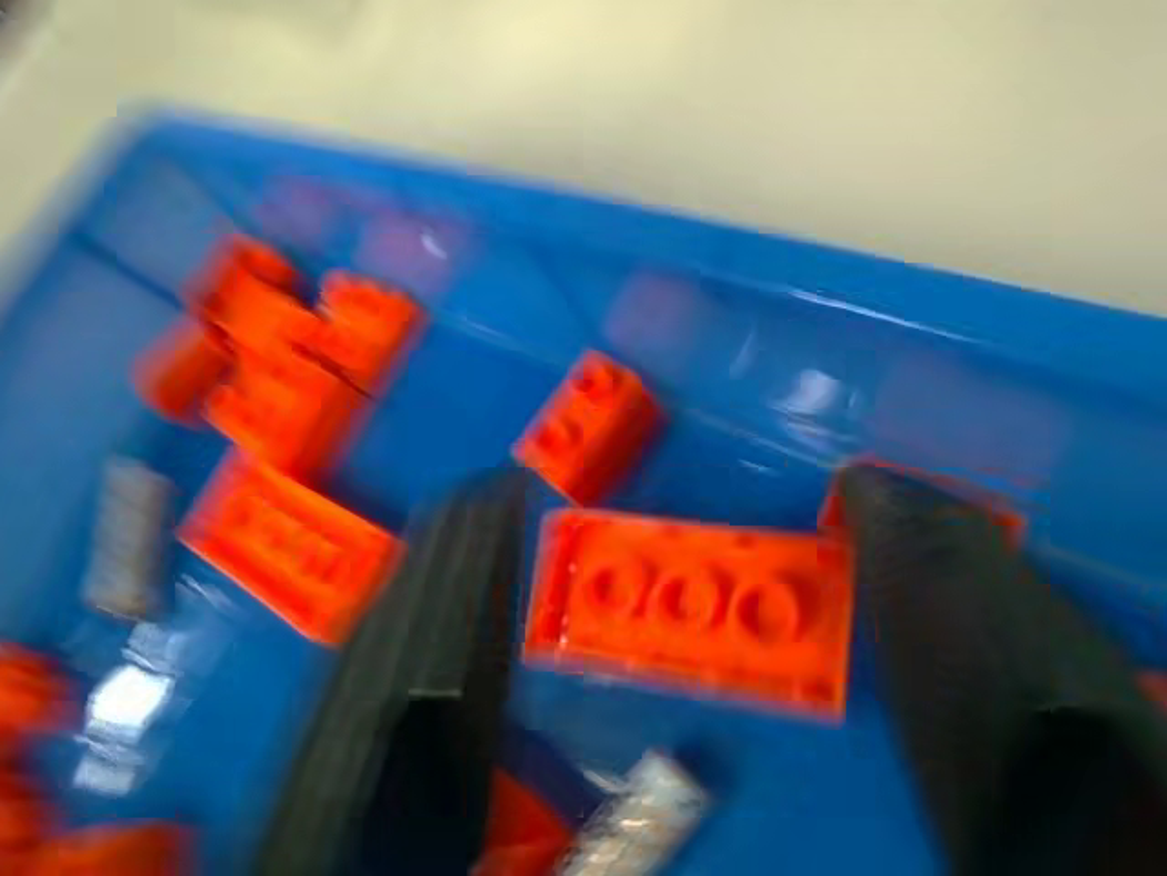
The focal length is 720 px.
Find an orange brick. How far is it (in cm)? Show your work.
Position in the image: (691, 608)
Edge pixels: (682, 689), (708, 526)
Span in the image = √((708 − 682)² + (689 − 526)²) = 165 px
Physical span ≈ 2.6 cm
Distance = focal length × physical span / span in the image = 720 × 2.6 / 165 = 11.3 cm
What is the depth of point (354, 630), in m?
0.067
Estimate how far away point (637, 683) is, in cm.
13.9
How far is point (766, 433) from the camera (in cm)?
15.0
